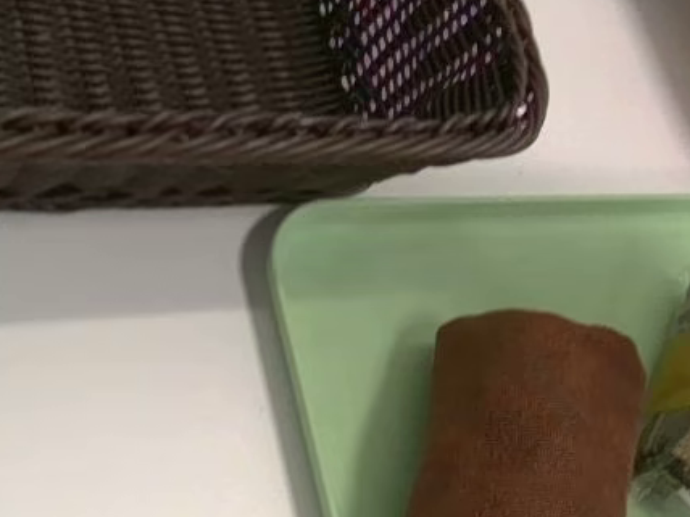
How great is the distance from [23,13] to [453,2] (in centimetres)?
18.1

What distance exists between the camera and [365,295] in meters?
0.44

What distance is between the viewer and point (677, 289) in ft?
1.69

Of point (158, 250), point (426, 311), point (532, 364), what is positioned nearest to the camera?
point (532, 364)

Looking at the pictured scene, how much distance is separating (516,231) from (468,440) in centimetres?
14.8

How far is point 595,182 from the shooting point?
53.6 cm

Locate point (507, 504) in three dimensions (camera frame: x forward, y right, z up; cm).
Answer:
(35.2, 5.4, -8.3)

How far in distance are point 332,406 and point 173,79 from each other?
159 millimetres

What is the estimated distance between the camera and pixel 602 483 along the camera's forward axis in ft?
1.21

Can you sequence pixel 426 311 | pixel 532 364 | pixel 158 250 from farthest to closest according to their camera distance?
pixel 426 311, pixel 158 250, pixel 532 364

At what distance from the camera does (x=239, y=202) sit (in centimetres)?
43.7

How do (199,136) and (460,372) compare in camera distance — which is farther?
(460,372)

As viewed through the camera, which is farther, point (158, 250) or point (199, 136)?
point (158, 250)

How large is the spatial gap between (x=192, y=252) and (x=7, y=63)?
0.357ft

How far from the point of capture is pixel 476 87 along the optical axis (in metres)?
0.42

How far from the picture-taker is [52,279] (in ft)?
1.30

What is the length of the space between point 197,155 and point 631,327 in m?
0.25

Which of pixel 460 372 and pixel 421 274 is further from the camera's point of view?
pixel 421 274

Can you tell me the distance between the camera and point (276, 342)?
418mm

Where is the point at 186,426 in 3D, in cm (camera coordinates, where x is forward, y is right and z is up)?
(38.6, -6.0, -6.3)

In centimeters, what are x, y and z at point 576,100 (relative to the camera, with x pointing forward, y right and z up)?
(56.2, 12.2, 8.3)

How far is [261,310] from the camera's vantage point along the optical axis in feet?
1.39

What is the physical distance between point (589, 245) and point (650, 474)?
12.1cm
